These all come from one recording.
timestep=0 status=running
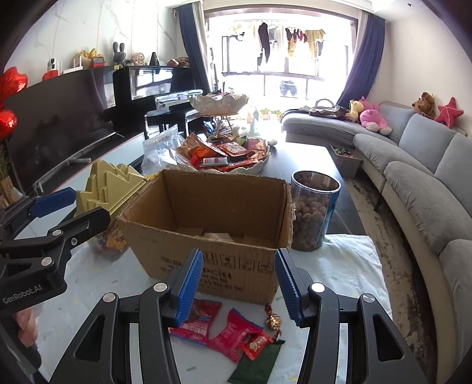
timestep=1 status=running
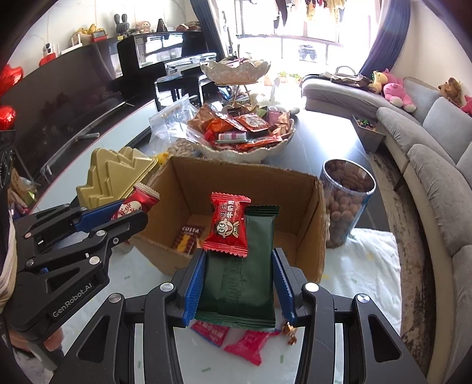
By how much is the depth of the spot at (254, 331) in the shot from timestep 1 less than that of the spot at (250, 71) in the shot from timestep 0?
302.4 cm

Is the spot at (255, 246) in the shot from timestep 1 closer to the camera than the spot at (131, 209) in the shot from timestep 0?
Yes

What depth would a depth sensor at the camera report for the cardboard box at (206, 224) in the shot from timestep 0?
~37.6 cm

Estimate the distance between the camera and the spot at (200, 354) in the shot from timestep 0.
~19.1 cm

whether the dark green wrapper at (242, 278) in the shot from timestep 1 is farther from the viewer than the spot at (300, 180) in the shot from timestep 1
No

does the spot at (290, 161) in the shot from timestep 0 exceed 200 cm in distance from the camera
No

